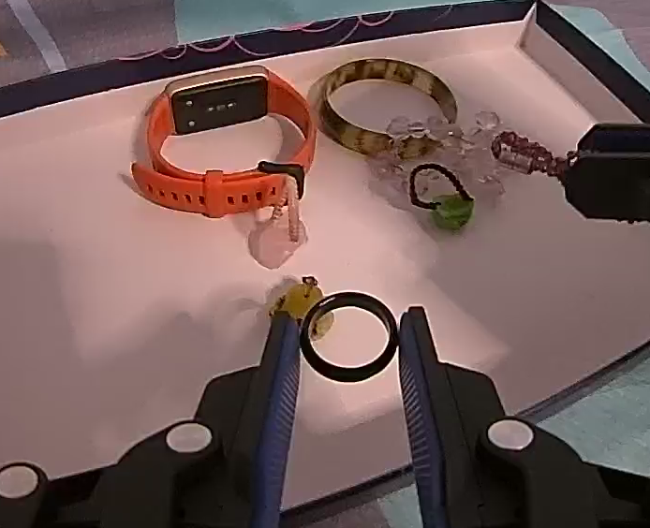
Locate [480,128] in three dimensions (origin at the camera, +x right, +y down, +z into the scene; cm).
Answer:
(6.6, -5.6, 23.2)

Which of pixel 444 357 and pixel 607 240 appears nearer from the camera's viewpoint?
pixel 444 357

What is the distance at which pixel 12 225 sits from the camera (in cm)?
19.6

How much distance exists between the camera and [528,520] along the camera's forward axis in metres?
0.07

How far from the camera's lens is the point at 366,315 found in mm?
184

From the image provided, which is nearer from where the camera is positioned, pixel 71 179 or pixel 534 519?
pixel 534 519

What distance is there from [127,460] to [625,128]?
0.479 ft

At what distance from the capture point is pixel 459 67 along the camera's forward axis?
271 mm

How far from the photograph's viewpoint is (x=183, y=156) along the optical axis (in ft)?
0.73

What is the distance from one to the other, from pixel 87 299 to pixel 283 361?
0.340 ft

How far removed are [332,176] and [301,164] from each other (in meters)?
0.03

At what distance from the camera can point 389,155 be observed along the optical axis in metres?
0.22

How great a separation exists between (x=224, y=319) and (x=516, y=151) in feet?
0.34

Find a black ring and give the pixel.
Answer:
[347, 338]

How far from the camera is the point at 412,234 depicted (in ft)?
0.68

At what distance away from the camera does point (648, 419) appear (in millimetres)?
165

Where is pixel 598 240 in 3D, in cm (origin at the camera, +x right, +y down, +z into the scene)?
(10.8, -0.7, 21.1)

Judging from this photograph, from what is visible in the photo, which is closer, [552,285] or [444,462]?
[444,462]

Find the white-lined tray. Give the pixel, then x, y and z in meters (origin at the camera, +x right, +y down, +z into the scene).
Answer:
(58,287), at (-0.091, 0.010, 0.182)
